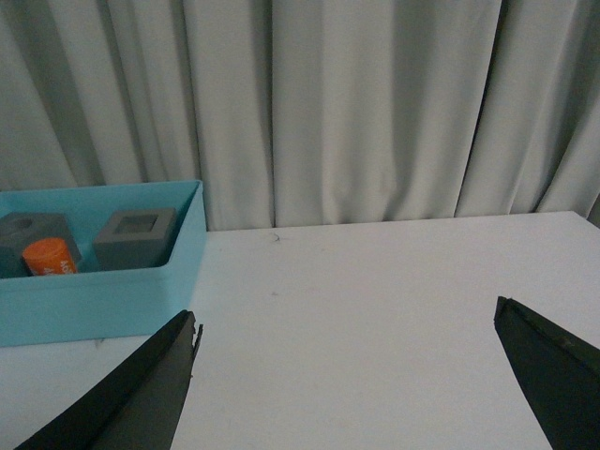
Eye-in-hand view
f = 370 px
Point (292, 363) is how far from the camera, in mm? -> The depth is 412 mm.
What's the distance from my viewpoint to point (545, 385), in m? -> Estimated at 0.083 m.
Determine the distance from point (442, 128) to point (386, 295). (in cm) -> It's about 27.4 cm.
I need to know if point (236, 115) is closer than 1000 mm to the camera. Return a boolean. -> True
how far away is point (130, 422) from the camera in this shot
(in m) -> The camera is 0.069 m from point (130, 422).
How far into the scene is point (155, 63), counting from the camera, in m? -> Point (155, 63) sits about 0.486 m away.
